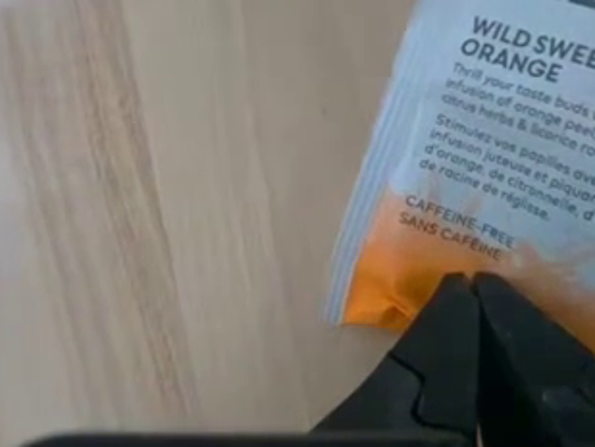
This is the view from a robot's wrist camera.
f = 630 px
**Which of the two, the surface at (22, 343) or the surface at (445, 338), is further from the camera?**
surface at (22, 343)

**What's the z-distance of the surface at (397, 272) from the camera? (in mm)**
99

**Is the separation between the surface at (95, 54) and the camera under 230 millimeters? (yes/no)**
yes

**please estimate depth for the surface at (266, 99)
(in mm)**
121

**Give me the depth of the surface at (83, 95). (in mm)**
137

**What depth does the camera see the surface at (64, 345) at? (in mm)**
131

